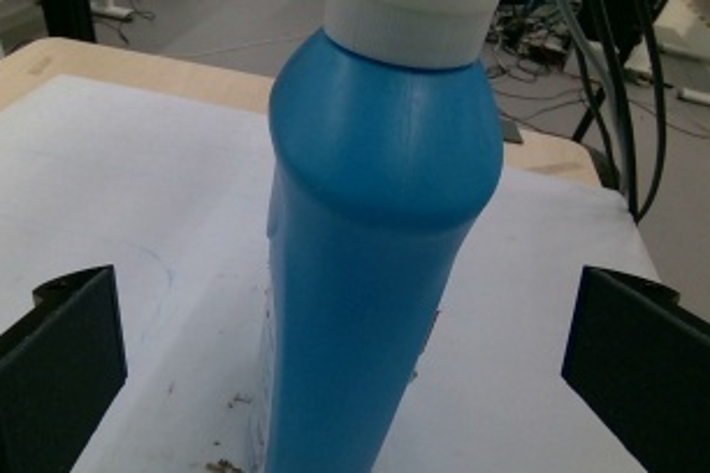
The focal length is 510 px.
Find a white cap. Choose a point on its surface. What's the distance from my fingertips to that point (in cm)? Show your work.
Where the fingertips would meet: pixel (342, 311), depth ~ 11.4 cm
White cap: pixel (416, 33), depth ~ 9.1 cm
Ahead = object depth - fingertip depth = 9.1 - 11.4 = -2.3 cm
Right of the fingertips ~ 1.2 cm
Down from the fingertips ~ -5.2 cm
Distance = sqrt(ahead**2 + right**2 + down**2) = sqrt((-2.3)**2 + 1.2**2 + (-5.2)**2) = 5.8 cm
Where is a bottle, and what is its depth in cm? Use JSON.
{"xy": [384, 112], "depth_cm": 9.8}
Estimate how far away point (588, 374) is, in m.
0.093
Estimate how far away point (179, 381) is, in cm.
24.4
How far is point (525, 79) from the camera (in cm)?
234.2
